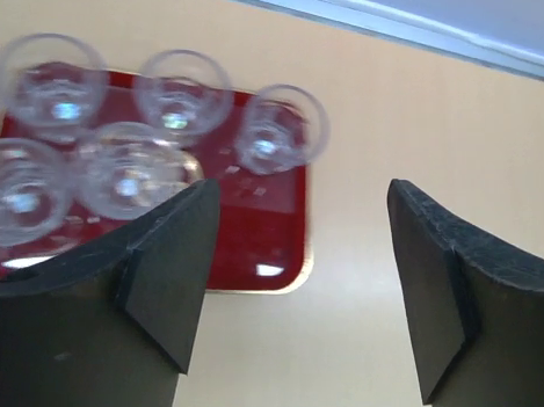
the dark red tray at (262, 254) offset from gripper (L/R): Left: 42 mm.
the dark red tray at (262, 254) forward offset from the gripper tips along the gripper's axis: 79 mm.
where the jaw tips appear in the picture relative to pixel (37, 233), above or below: Above.
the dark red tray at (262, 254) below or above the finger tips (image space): Below.
